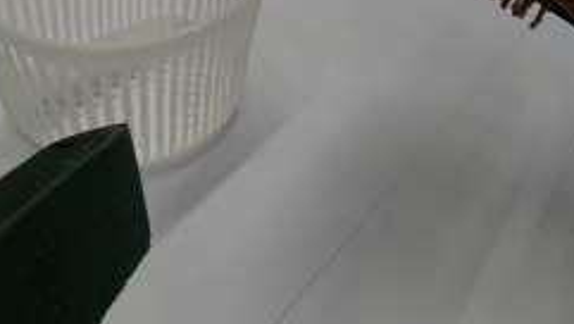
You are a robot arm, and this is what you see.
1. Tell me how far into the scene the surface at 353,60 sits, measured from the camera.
37.9 cm
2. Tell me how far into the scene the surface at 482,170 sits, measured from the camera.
34.1 cm
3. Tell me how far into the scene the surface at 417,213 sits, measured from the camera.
30.7 cm
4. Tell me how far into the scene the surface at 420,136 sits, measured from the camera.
34.6 cm
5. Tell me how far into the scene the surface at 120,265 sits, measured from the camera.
8.5 cm
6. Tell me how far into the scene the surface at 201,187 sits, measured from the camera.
28.9 cm
